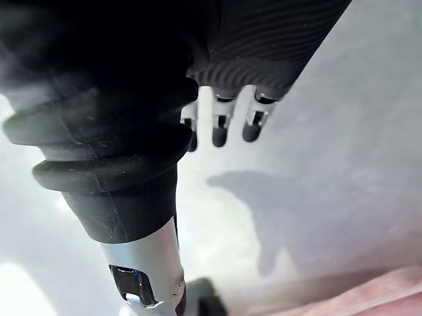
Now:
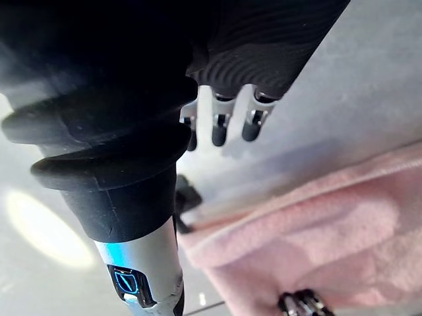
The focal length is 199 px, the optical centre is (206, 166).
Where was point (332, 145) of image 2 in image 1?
[386, 255]
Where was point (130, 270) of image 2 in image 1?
on the gripper
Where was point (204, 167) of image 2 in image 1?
[238, 258]
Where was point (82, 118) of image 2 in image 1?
on the gripper
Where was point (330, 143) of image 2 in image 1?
[383, 252]
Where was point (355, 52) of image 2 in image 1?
[407, 165]
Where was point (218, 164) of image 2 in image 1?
[254, 257]
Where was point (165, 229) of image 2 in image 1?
on the gripper
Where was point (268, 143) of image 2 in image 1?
[314, 241]
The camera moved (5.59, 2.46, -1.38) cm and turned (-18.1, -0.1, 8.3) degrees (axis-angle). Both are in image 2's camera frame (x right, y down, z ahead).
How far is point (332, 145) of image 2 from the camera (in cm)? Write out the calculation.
Same point in image 1: (386, 255)
Lens distortion: small
With the camera's turn undone = (386, 255) rotated by (18.1, 0.1, -8.3) degrees = (381, 163)
Disparity in x = 381 - 332 = 49 px
Pixels from centre = 381 - 206 = 175 px
Depth = (focal length * move right - pixels from centre * move ahead) / disparity = (199 * 5.59 - 175 * (-1.38)) / 49 = (1112.41 - (-241.5)) / 49 = 1353.91 / 49 = 27.6 cm
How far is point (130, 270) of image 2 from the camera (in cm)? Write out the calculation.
Same point in image 1: it moves with the camera, so can't triangulate
Depth ~ 8.4 cm
